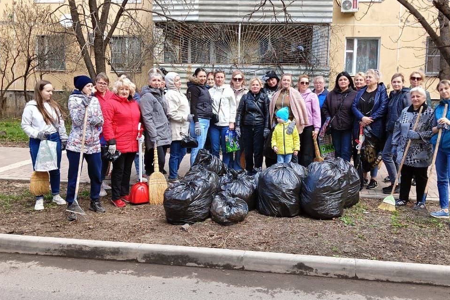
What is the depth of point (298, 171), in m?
5.645
